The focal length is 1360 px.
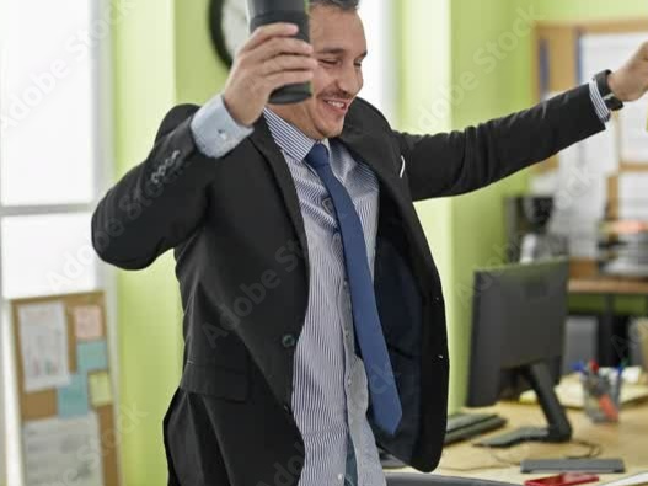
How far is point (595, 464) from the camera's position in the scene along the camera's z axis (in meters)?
3.13

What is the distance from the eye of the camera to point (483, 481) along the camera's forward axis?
2.81 meters

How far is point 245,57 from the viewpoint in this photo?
163 cm

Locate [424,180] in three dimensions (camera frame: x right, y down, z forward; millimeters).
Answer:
(179, -111, 2412)

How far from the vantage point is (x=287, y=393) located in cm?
189

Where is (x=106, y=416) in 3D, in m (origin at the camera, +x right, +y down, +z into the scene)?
(-0.62, 0.49, 3.93)

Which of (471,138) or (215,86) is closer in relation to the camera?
(471,138)

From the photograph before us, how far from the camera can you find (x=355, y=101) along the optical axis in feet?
7.46

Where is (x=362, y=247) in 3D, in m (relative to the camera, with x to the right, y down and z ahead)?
(0.06, 0.01, 2.03)

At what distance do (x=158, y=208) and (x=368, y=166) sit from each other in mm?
501

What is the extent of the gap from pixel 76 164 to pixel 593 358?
7.66ft

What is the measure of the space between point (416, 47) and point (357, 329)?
11.3ft

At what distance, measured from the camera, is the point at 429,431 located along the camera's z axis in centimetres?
212

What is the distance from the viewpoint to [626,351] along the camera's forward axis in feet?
17.5

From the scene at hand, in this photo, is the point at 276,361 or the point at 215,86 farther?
the point at 215,86

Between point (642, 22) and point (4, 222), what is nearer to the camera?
point (4, 222)

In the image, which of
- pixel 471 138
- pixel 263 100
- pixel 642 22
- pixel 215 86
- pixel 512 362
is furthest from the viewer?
pixel 642 22

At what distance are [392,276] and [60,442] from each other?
1.90 metres

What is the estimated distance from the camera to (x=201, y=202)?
181 cm

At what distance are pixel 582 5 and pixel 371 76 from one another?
3.34ft

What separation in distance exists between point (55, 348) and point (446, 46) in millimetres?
2187

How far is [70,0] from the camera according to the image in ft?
13.0

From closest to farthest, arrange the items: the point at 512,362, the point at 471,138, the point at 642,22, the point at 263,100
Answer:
1. the point at 263,100
2. the point at 471,138
3. the point at 512,362
4. the point at 642,22
